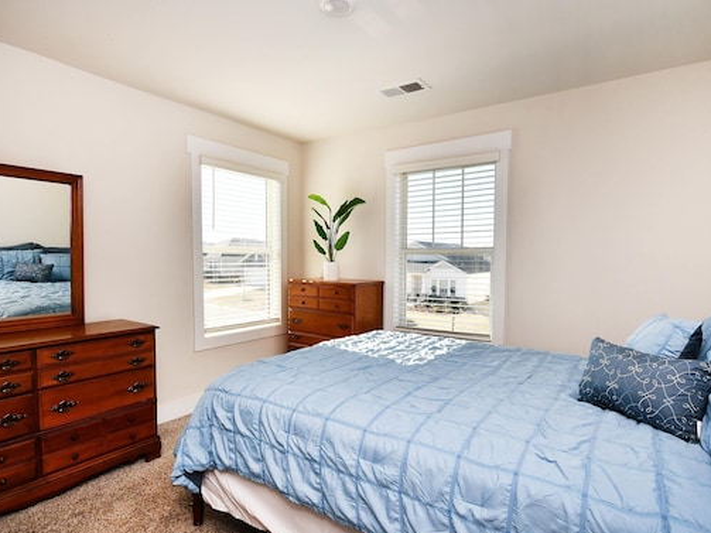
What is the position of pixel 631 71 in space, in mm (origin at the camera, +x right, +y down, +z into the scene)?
(1902, -1345, 2714)

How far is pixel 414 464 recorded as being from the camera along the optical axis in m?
1.24

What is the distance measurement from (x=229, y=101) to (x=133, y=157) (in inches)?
34.6

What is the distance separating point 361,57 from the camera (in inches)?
98.7

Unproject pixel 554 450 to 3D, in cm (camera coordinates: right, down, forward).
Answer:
(60, 55, 117)

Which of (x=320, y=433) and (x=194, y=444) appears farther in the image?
(x=194, y=444)

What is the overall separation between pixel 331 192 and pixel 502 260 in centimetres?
195

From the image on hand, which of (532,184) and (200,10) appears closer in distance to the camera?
(200,10)

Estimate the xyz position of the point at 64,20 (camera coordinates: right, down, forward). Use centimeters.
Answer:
(-158, -133, 211)

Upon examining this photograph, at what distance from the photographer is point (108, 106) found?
9.34 ft

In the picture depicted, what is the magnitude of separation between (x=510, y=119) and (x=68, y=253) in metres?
3.48

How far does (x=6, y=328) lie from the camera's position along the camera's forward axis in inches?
91.7

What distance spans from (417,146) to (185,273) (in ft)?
7.92

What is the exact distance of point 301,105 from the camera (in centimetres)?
332

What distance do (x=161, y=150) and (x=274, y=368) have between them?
7.27 feet

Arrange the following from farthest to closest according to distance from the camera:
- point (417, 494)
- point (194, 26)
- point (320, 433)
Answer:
point (194, 26), point (320, 433), point (417, 494)

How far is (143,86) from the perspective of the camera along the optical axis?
295 cm

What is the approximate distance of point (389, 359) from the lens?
2185mm

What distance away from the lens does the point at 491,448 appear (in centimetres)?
120

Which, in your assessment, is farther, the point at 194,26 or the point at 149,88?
the point at 149,88

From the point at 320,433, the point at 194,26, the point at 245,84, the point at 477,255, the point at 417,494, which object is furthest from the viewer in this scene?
the point at 477,255

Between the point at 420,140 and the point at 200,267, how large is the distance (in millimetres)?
2350

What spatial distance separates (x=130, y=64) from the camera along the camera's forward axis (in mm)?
2599
